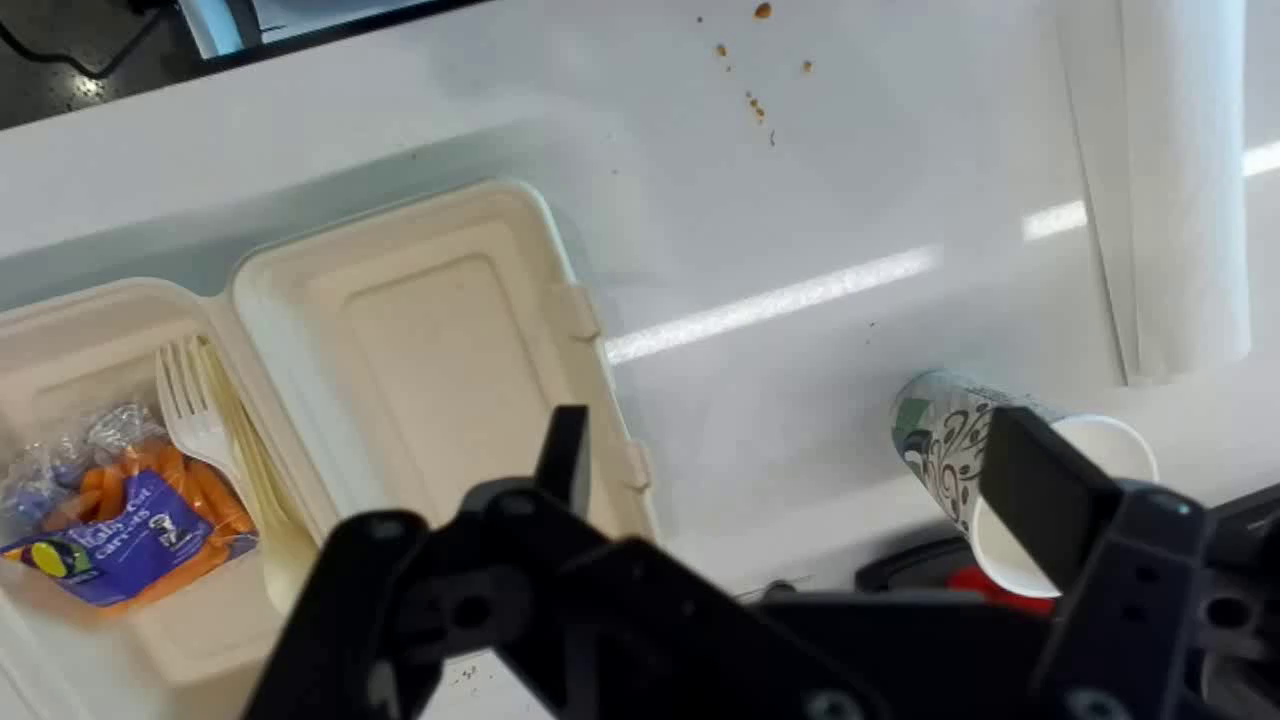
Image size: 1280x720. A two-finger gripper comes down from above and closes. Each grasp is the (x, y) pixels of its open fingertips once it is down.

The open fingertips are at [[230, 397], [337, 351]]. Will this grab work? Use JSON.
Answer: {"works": true}

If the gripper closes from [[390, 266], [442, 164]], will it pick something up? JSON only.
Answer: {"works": false, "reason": "slips"}

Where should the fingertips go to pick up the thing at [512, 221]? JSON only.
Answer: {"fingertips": [[196, 338], [349, 372]]}

